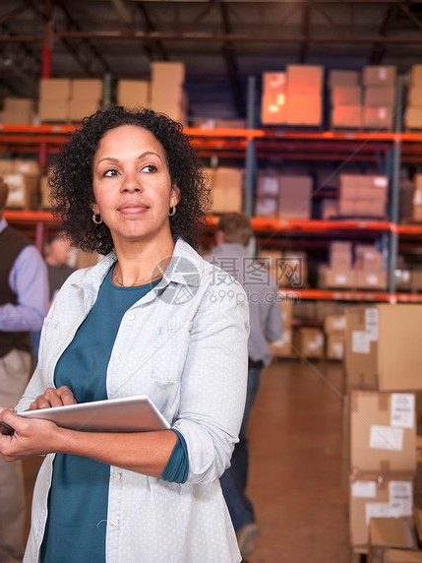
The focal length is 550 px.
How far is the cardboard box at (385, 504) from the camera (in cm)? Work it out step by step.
Opposite edges: (358, 471), (358, 547)
Physical size ≈ 33.1 cm
Size in the image = 547 - 471 = 76 px
Distance = focal length · physical size / size in the image = 550 · 33.1 / 76 = 239.5 cm
